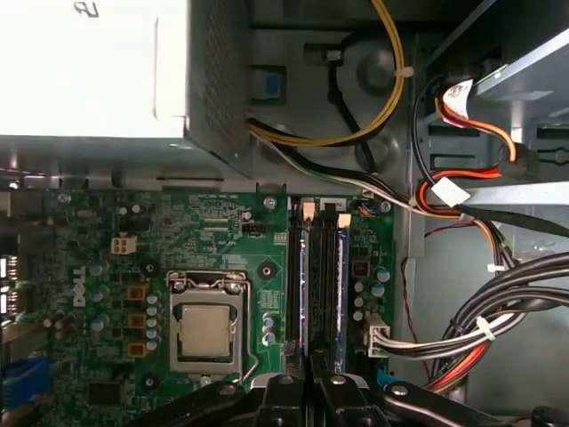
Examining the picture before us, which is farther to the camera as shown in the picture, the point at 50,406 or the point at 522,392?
the point at 522,392

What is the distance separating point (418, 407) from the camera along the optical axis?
94mm

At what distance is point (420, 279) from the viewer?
0.783ft

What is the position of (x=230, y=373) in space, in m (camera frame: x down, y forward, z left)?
(0.098, 0.223, 0.033)

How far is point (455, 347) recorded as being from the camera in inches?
6.84

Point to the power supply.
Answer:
[107,71]

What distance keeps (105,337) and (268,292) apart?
0.111 meters

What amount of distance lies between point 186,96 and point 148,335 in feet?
0.598

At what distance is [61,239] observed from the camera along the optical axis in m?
0.225

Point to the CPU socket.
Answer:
[205,331]

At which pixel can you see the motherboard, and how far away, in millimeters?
(178,258), 225 millimeters

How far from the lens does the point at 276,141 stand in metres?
0.205

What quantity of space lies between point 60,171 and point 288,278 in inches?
5.97

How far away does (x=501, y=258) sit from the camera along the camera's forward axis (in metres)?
0.184

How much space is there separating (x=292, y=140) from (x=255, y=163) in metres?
0.040

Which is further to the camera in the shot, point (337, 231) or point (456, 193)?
point (337, 231)

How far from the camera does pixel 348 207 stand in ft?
0.729

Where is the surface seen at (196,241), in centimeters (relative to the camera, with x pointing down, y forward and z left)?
(1.5, 22.5, 5.5)

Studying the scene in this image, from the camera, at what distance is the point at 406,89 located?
22.7 cm

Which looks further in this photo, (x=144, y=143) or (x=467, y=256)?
(x=467, y=256)
